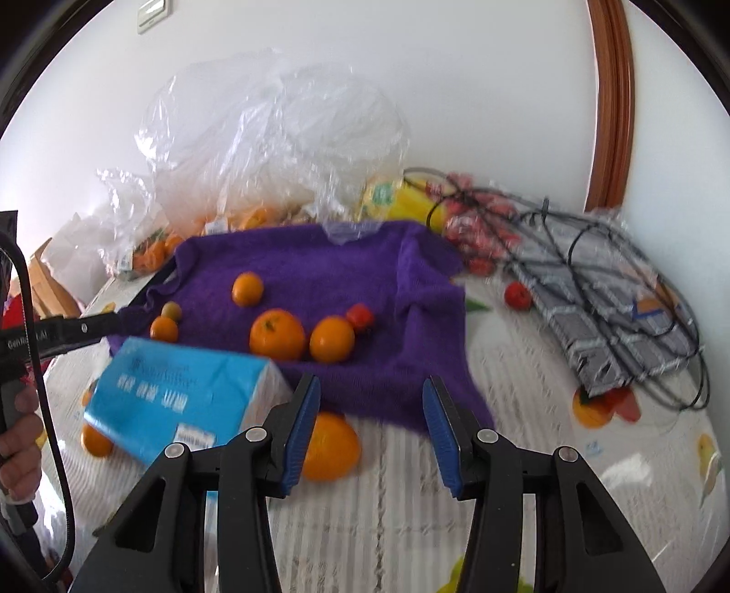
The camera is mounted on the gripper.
Between the loose orange @ <335, 447> and the red fruit @ <518, 295>, the nearer to the camera turns out to be the loose orange.
The estimated depth of the purple towel @ <319, 264> from the camera is 31.6 centimeters.
Between the blue tissue pack @ <178, 392> and the spot at pixel <457, 369>, the one closer to the camera is the blue tissue pack @ <178, 392>.
Along the camera's viewing axis, the spot at pixel <412, 77> is 30.8 centimeters out.
From the lens, the spot at pixel <178, 308> is about 25.7 centimeters away.
The camera is separated from the spot at pixel <530, 240> by 26.6 centimeters.
